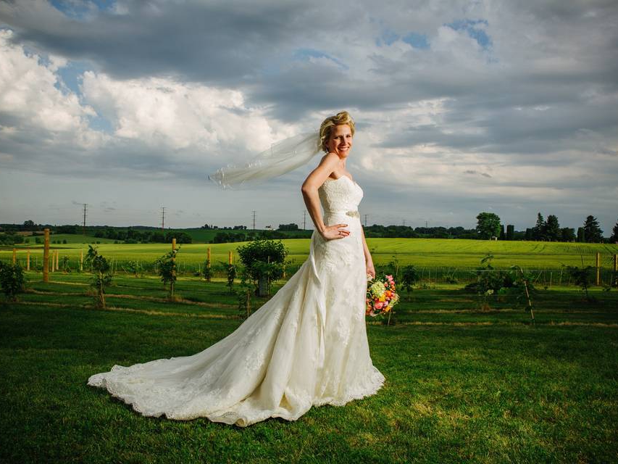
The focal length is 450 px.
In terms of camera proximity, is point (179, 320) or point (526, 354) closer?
point (526, 354)

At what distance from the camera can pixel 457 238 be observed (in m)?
61.8

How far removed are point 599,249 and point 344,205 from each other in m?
45.8

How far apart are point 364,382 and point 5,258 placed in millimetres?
38965

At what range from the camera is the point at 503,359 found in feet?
25.3

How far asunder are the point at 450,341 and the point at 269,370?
18.5 ft

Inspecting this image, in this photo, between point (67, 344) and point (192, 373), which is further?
point (67, 344)

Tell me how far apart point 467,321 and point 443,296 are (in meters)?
6.66

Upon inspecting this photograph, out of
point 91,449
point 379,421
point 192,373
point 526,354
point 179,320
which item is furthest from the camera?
point 179,320

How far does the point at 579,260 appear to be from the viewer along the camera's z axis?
3630 cm

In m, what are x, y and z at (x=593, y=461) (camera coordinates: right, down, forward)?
(2.50, 2.02, 4.01)

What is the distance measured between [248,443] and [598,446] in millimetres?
3287

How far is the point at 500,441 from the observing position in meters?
4.36

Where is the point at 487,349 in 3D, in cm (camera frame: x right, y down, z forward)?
(337, 221, 858)

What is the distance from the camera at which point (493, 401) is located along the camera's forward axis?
18.0 feet

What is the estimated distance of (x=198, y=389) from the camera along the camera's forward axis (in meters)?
5.17

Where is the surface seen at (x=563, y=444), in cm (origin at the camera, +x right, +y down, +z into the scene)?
(243, 203, 434)

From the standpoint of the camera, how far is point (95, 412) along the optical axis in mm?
4704

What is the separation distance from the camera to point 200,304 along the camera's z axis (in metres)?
16.1

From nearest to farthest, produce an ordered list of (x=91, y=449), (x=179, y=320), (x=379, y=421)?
(x=91, y=449)
(x=379, y=421)
(x=179, y=320)

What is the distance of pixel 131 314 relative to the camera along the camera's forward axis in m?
12.5

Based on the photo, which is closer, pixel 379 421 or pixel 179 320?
pixel 379 421

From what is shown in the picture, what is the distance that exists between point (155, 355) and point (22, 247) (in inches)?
1669
